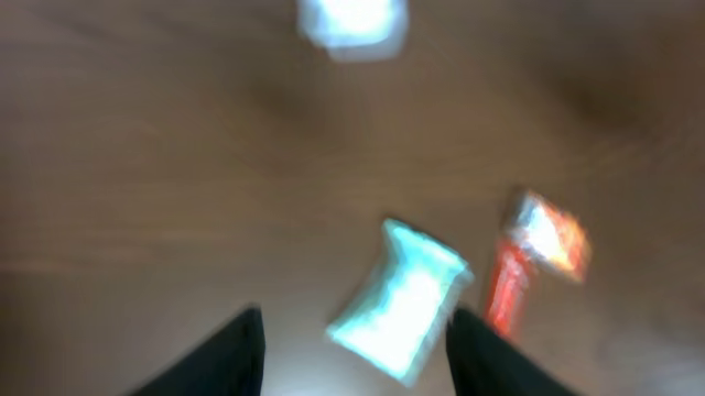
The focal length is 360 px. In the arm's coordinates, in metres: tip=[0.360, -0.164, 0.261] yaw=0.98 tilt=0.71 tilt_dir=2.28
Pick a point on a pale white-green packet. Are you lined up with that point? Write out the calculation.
Pale white-green packet: at (390, 323)
Where the gripper would land if lowered vertically: (290, 289)
Offset right in the picture ~ 0.093 m
Offset up in the picture ~ -0.031 m
Picture right, in the arm's axes = (cos(yaw), sin(yaw)) = (cos(0.98), sin(0.98)) = (0.557, 0.830)
Picture up, in the arm's axes = (-sin(yaw), cos(yaw)) = (-0.830, 0.557)
Move = offset right * picture right + offset up * picture up = 0.093 * (0.557, 0.830) + (-0.031) * (-0.830, 0.557) = (0.078, 0.060) m
Goal = tip + move = (0.360, -0.164) + (0.078, 0.060) = (0.438, -0.104) m
Distance to move = sqrt(0.078**2 + 0.060**2) = 0.098 m
Lined up (within 0.02 m)? 0.098 >= 0.02, so no
